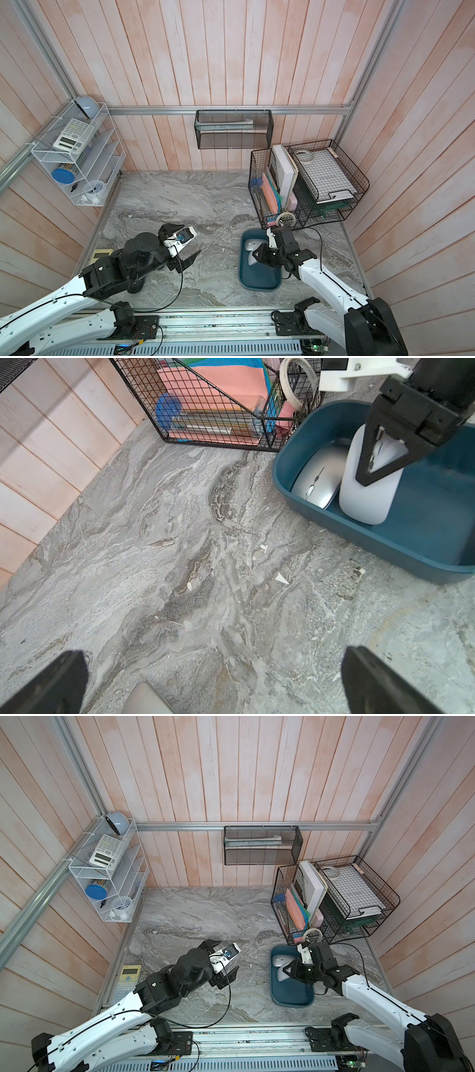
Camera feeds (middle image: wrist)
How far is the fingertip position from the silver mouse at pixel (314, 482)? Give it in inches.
About 12.5 inches.
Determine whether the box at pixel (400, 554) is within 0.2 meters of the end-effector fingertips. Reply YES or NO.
NO.
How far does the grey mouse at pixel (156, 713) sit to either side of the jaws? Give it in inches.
2.5 inches left, approximately.
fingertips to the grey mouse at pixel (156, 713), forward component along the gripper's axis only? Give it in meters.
Roughly 0.110 meters ahead of the tips.
